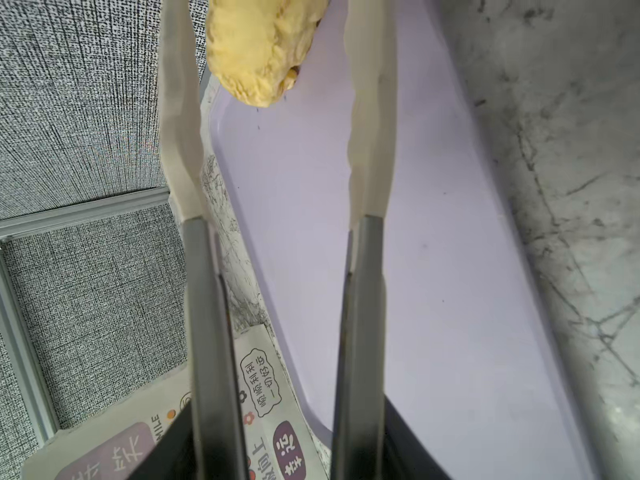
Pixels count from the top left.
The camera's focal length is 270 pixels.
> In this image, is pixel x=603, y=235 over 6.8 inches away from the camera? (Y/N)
N
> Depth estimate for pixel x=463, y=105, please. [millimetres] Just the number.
122
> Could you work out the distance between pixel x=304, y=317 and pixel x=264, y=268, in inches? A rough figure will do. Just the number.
3
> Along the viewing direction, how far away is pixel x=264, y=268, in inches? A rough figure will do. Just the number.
13
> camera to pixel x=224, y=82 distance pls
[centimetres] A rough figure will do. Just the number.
17
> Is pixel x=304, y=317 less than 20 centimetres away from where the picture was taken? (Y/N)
N
